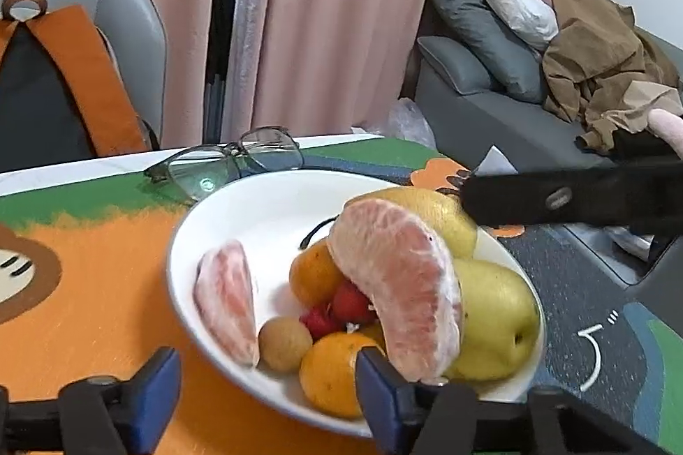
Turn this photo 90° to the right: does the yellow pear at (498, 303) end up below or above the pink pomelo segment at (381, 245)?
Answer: Below.
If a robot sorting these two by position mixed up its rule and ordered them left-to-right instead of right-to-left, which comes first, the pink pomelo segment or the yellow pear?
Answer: The pink pomelo segment.
